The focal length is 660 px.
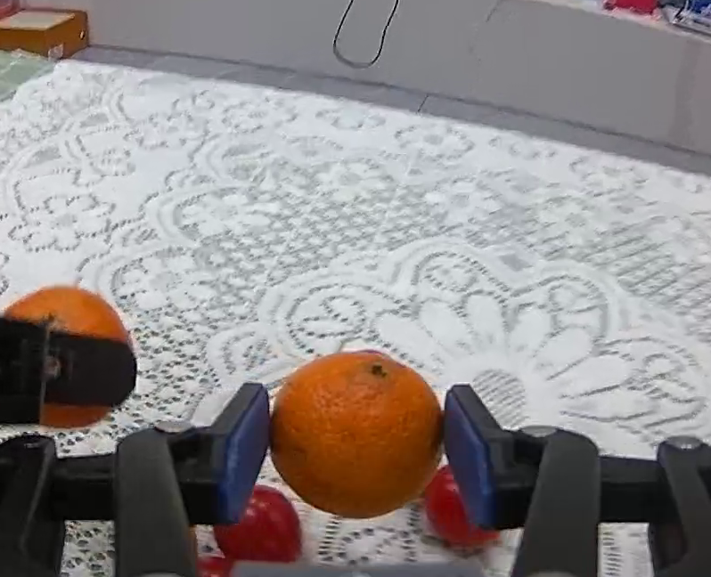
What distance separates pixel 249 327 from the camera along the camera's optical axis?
0.32m

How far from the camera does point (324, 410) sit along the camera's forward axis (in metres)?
0.13

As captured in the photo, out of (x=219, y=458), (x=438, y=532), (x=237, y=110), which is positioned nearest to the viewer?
(x=219, y=458)

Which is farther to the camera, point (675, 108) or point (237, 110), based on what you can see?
point (675, 108)

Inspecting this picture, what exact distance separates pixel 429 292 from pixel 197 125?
25.4 centimetres

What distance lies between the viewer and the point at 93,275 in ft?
1.11

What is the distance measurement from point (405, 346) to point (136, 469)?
23.9 cm

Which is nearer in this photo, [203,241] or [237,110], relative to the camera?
[203,241]

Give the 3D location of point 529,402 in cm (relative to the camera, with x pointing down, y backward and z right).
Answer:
(5.1, -29.0, 7.8)

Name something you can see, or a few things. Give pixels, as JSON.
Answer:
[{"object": "lace tablecloth", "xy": [369, 212]}]

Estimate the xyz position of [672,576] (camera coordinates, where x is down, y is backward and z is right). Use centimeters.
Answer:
(3.0, -5.8, 3.2)

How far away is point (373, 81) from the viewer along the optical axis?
67.36 inches

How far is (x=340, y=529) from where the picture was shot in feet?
0.77

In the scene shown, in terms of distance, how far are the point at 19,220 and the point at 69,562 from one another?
242 mm

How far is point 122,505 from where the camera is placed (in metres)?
0.07

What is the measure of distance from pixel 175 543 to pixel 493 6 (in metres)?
1.66

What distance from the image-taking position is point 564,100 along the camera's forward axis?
1.59 meters

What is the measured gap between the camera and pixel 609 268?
38.1 cm
